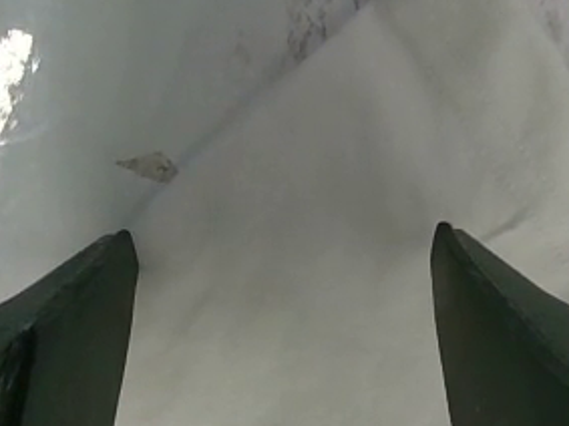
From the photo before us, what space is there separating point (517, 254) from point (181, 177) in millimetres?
71

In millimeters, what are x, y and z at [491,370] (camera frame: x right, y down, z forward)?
(28, 21, 107)

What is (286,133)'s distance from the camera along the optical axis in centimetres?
15.1

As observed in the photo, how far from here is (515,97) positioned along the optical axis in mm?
154

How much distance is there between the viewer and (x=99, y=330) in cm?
12.1

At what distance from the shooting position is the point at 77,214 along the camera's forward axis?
152mm

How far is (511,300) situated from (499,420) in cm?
1.6

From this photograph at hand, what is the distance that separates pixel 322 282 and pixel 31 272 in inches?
2.27

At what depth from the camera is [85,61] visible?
143 millimetres

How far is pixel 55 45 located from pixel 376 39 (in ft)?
0.20

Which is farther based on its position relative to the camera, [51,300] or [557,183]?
[557,183]

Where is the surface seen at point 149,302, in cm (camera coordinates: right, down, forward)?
(-2.7, 1.8, 15.9)

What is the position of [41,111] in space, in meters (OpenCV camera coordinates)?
(-0.045, -0.019, 0.145)

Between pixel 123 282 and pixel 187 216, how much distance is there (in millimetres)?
22

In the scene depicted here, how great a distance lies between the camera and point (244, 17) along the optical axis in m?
0.14

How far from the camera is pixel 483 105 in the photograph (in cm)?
15.4

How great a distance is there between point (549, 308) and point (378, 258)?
6.1cm

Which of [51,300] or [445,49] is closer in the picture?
[51,300]

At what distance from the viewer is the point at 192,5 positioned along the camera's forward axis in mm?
142

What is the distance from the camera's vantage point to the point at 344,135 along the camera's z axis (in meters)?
0.15
